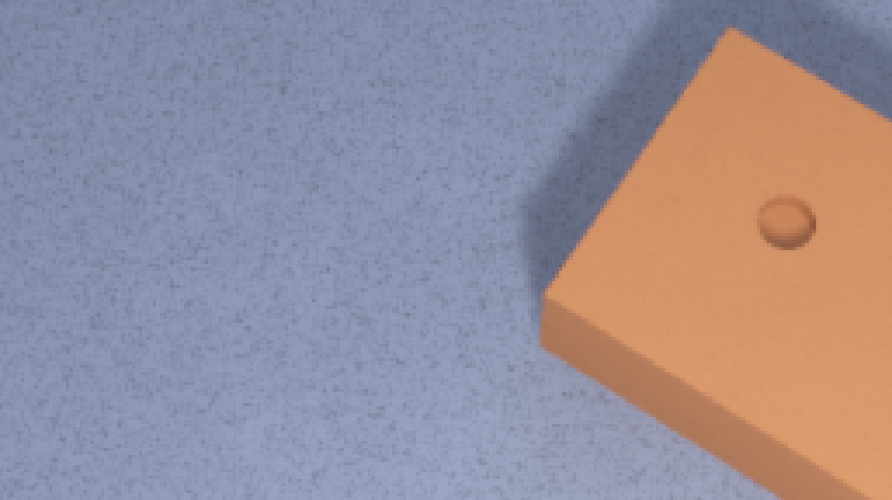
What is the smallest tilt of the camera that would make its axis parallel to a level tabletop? about 70 degrees
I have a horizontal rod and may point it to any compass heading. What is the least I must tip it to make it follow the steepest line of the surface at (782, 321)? about 0 degrees
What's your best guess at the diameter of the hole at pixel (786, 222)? about 1 inch
